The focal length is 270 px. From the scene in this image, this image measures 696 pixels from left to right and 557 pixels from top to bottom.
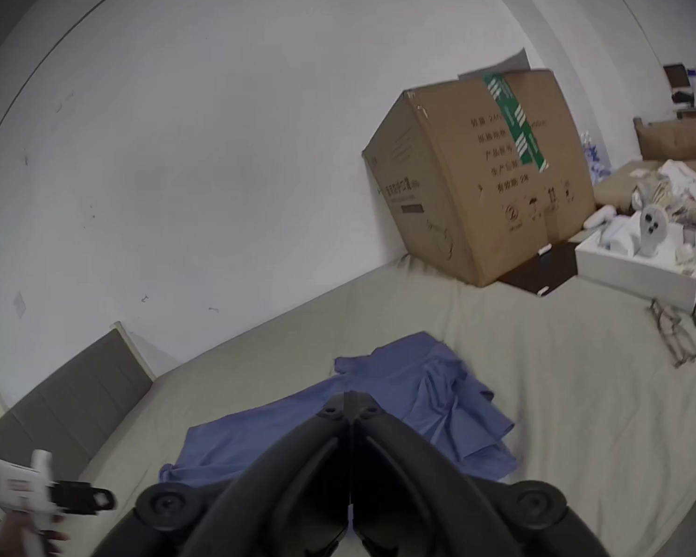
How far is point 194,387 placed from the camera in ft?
2.561

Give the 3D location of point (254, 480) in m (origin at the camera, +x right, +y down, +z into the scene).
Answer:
(-0.024, 0.051, 0.052)

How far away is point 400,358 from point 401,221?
704mm

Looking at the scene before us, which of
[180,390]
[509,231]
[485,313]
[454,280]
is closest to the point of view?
[485,313]

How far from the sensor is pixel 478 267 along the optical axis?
1.920ft

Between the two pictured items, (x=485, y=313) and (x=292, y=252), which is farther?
(x=292, y=252)

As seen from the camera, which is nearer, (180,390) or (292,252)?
(180,390)

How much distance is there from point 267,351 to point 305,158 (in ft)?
2.591

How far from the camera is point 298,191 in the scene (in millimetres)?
1079

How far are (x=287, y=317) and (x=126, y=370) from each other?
0.921 meters

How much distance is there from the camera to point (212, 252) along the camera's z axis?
1.086 m

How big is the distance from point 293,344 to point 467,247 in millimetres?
557

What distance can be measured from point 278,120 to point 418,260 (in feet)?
2.752

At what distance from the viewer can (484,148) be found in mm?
516

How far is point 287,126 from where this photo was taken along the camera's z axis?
1.010m

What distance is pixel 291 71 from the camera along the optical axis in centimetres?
94.8

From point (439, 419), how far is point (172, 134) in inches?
55.76

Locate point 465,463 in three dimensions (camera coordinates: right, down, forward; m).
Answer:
(0.131, 0.204, 0.228)

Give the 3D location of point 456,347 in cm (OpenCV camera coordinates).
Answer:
(19.3, 12.1, 43.7)

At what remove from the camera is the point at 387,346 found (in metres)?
0.522

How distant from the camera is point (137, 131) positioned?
0.897 metres

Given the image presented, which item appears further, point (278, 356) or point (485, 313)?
point (278, 356)

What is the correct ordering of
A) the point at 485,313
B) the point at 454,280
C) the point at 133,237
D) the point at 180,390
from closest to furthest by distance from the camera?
the point at 485,313, the point at 454,280, the point at 180,390, the point at 133,237
